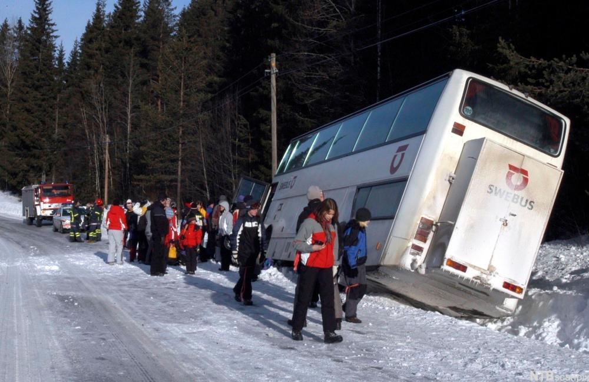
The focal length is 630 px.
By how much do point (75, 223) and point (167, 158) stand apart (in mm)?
21274

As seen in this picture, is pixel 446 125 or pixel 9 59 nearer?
pixel 446 125

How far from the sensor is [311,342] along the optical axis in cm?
833

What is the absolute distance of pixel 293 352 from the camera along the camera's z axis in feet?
25.3

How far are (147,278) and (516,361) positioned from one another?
9.34 meters

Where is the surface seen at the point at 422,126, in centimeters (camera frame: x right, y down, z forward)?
(222, -112, 1082)

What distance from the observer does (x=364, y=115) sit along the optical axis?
14.1m

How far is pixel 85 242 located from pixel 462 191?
69.3 feet

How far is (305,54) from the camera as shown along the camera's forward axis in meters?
32.7

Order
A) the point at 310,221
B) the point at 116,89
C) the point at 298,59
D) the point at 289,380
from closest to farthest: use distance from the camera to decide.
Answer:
the point at 289,380, the point at 310,221, the point at 298,59, the point at 116,89

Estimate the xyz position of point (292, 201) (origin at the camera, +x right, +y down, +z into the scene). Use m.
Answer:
(-0.06, 0.28, 16.77)

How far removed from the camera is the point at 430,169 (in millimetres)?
10094

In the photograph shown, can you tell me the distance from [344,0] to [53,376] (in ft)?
94.0

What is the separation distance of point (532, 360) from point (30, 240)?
25925 millimetres

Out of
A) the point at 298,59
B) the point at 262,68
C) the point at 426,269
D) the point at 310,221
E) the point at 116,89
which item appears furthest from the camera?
the point at 116,89

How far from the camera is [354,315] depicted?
9.91m

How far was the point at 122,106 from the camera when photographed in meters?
59.0

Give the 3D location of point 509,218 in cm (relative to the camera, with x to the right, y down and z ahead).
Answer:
(333, 42, 970)

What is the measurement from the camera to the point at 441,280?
32.2 ft

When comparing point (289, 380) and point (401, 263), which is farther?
point (401, 263)

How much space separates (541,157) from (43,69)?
67250mm

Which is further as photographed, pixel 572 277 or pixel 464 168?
pixel 572 277

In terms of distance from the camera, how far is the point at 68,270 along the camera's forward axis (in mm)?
15953
